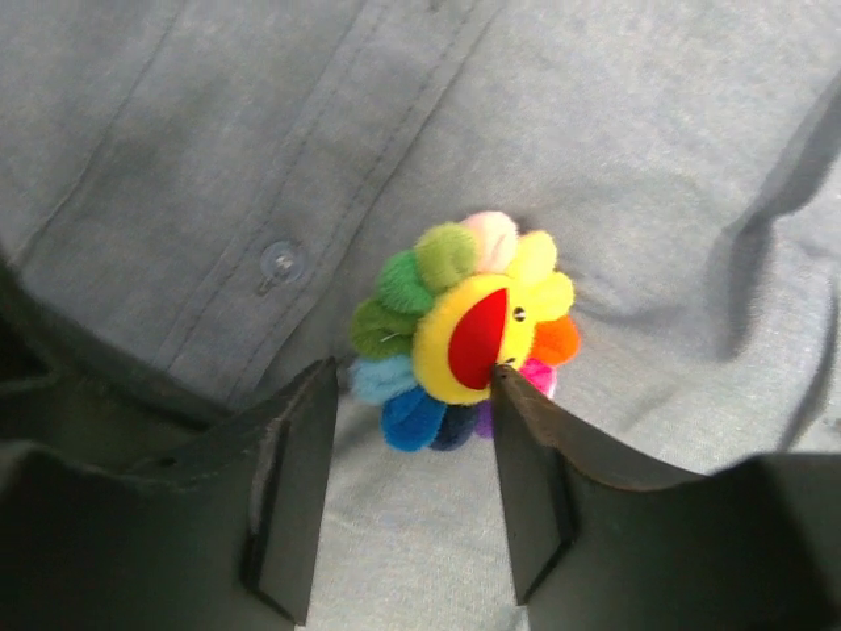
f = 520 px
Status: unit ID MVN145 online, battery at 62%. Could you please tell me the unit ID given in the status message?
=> MVN145
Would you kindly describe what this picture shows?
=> A plush flower with multicoloured petals and a smiling yellow face lies on grey buttoned fabric, between two dark gripper fingers.
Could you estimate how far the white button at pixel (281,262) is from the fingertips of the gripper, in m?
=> 0.05
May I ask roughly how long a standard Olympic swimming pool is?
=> A standard Olympic swimming pool is 50 metres long.
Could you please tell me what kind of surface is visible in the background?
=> Grey fabric, apparently a buttoned garment
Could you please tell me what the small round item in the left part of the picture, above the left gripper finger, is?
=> It is a translucent, pale button.
